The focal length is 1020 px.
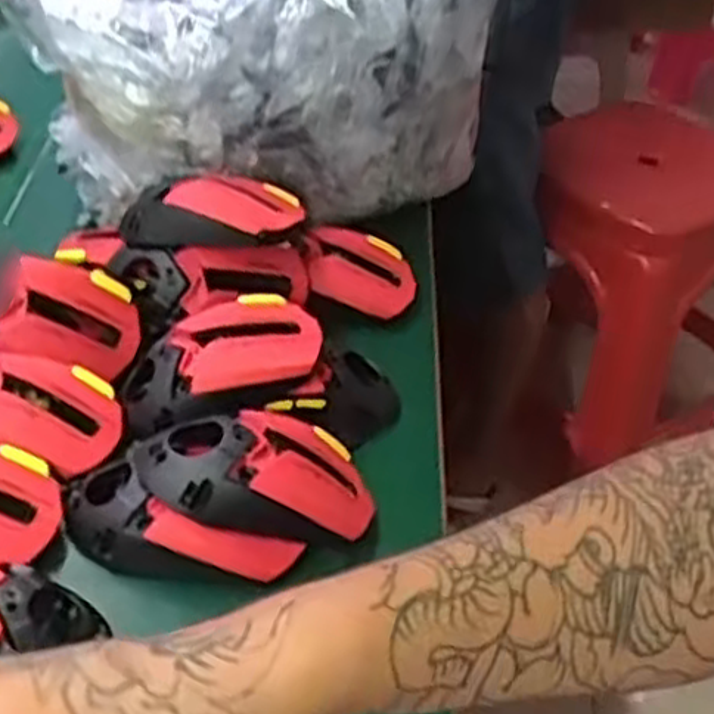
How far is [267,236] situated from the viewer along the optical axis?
1.921ft

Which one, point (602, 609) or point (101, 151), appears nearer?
point (602, 609)

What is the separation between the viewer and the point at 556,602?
1.191 feet

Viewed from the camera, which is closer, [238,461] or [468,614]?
[468,614]

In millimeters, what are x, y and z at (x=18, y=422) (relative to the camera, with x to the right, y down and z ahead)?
(-171, 33, 524)

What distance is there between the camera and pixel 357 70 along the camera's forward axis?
2.018 ft

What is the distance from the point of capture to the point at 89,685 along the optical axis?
12.06 inches

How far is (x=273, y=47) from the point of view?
0.599 metres

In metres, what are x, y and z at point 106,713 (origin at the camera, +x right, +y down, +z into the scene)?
(-0.072, 0.103, 0.301)

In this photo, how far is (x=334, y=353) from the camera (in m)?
0.584

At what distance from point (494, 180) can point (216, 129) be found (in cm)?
50.4

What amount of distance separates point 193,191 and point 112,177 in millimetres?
78

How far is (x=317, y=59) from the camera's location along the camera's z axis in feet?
1.988

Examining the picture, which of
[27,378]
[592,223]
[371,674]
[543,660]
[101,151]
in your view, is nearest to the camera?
[371,674]

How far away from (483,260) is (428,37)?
1.900 feet

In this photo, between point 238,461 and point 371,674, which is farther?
point 238,461

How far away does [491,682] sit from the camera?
366 mm

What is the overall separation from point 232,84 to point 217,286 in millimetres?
120

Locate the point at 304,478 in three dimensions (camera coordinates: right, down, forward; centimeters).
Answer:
(-2.5, 5.9, 49.9)

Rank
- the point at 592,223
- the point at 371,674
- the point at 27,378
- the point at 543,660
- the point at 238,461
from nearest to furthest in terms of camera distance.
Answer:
the point at 371,674 < the point at 543,660 < the point at 238,461 < the point at 27,378 < the point at 592,223

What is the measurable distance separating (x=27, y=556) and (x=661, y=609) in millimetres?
286

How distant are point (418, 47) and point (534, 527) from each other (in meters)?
0.347

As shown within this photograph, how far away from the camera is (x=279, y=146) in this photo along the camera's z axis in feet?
2.073
